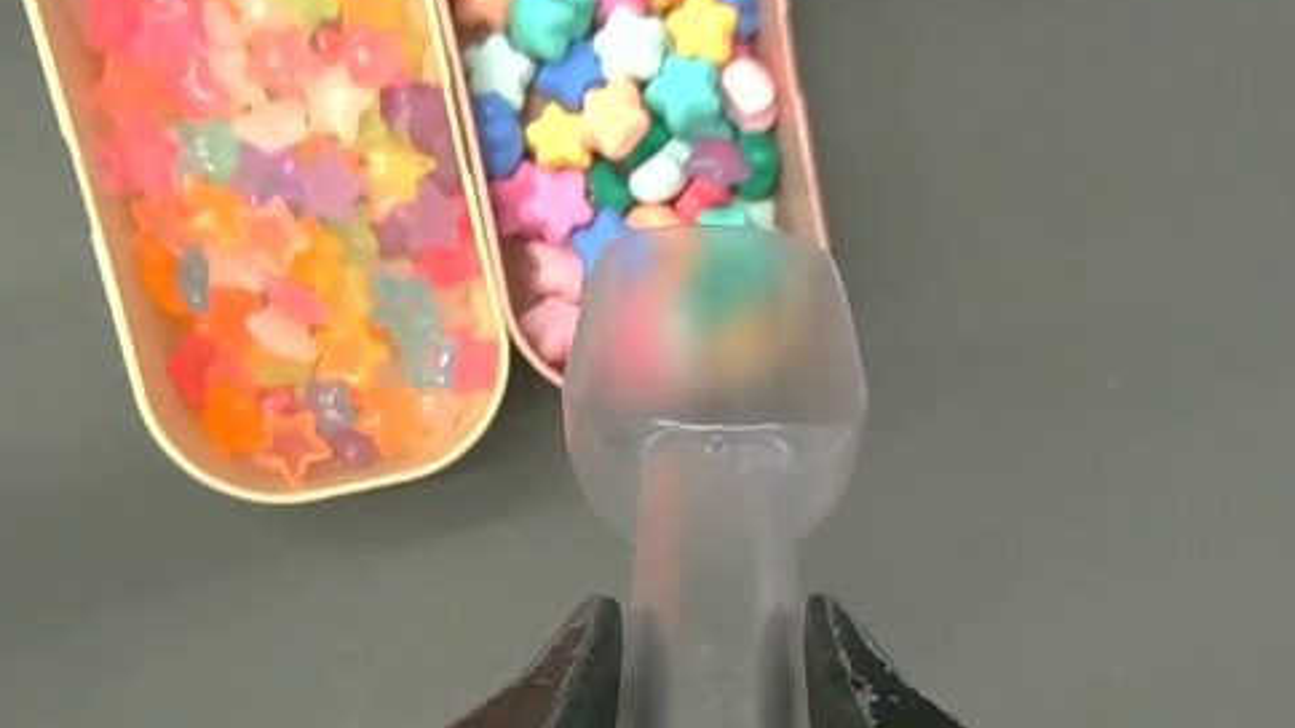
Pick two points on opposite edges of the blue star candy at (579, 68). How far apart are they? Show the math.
Actual size ≈ 2.0 cm
Endpoints: (551, 97), (596, 52)
Size in the image = √((596 − 551)² + (97 − 52)²) = 64 px
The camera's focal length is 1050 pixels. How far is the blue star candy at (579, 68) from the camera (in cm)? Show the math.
Distance = focal length × actual size / size in the image = 1050 × 2.0 / 64 = 32.8 cm
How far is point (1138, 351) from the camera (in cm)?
40.5
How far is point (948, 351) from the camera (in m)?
0.386
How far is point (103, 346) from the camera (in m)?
0.320
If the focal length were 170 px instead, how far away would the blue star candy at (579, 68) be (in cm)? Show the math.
Distance = focal length × actual size / size in the image = 170 × 2.0 / 64 = 5.3 cm
